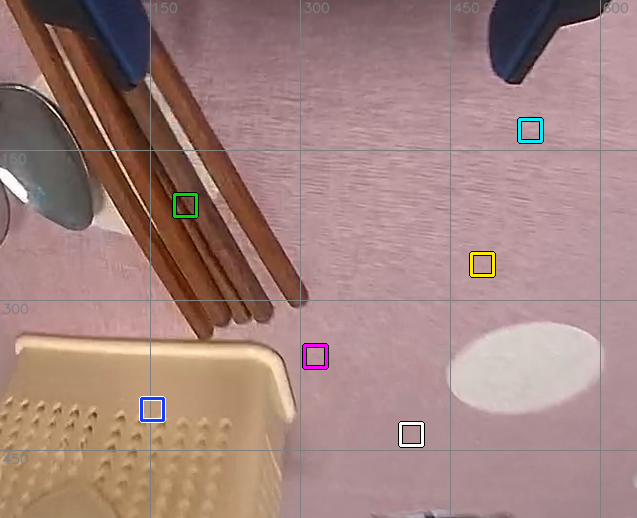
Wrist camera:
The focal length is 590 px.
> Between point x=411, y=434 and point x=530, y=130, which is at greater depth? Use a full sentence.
Of point x=411, y=434 and point x=530, y=130, the more distant from the viewpoint is point x=411, y=434.
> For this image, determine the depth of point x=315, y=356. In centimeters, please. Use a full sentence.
The distance from the camera to point x=315, y=356 is 24.4cm.
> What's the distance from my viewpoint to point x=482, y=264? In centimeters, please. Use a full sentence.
Looking through the camera, point x=482, y=264 is about 20.0cm away.
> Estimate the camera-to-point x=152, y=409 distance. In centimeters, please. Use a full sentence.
The estimated depth of point x=152, y=409 from the camera is 22.4cm.
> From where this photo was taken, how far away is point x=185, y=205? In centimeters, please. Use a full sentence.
Measured from the camera, point x=185, y=205 is 18.8cm away.
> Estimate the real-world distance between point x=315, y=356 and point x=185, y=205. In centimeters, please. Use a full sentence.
The segment joining point x=315, y=356 and point x=185, y=205 has a length of 9.1cm.
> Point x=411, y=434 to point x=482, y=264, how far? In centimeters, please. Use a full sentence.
The distance from point x=411, y=434 to point x=482, y=264 is 12.5cm.
